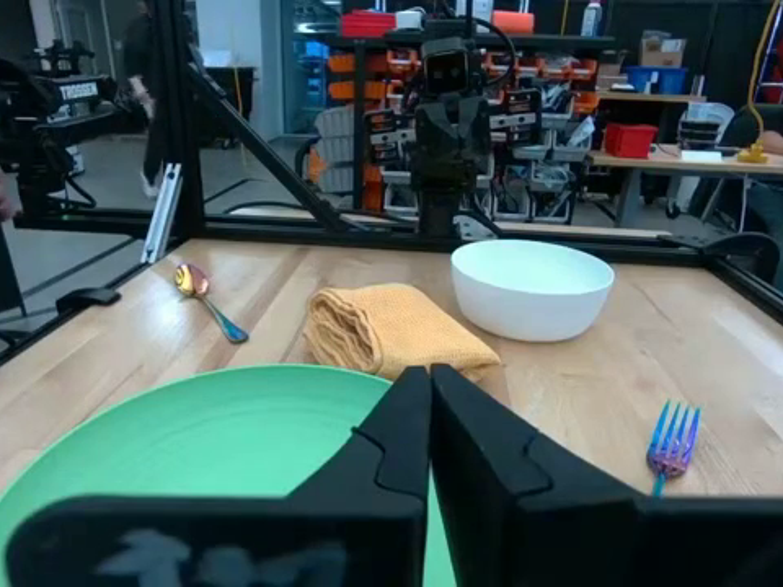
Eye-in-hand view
### How long is a straight line from the fingertips to the handle @ [235, 335]?
40.8 cm

### The fork left of the gripper? (Y/N)
N

### tcp to the fork along the approach axis, how far
19.4 cm

### State the up/down offset of the fork from the gripper's pointing line in the gripper's frame.
down 16.2 cm

